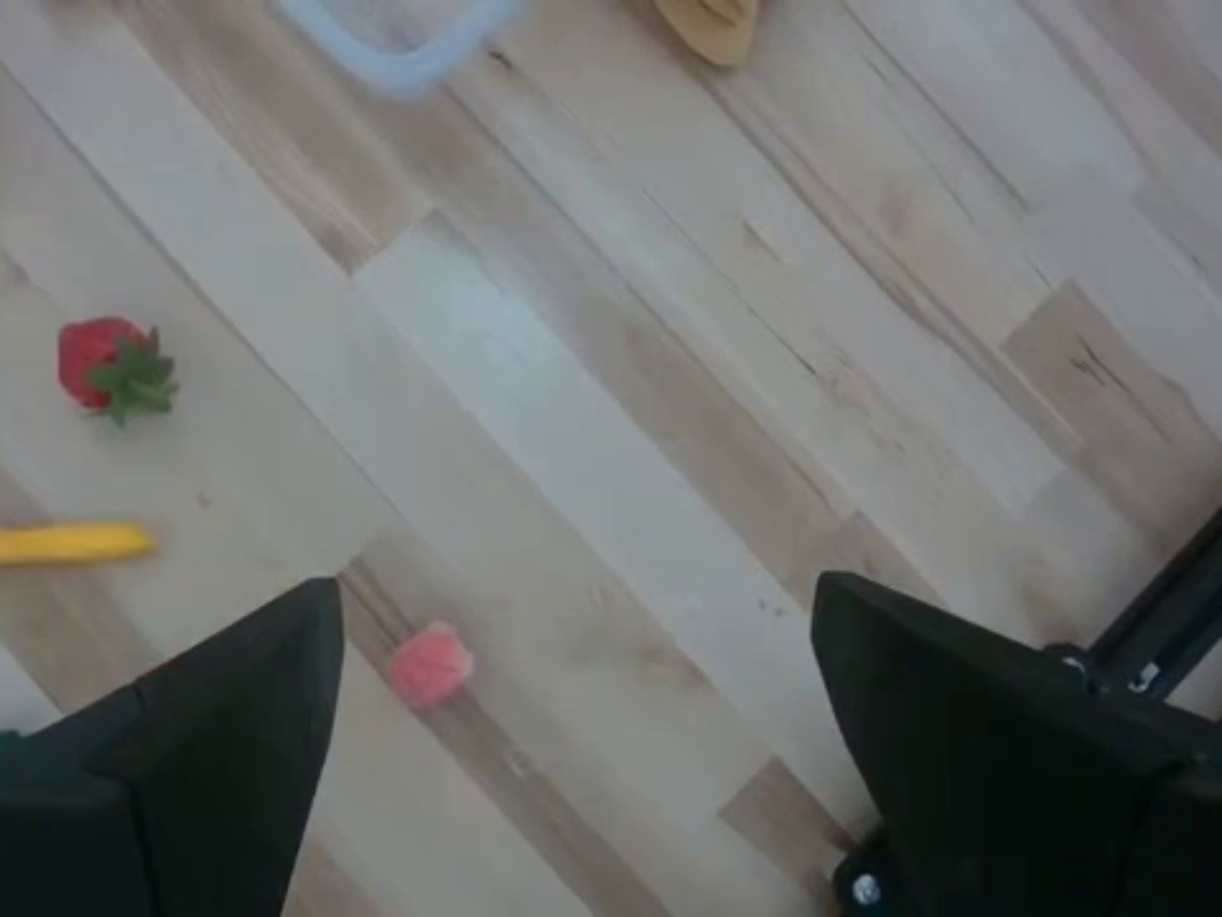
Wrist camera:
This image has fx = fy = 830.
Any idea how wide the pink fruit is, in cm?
2.8 centimetres

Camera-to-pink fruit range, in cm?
27.7 centimetres

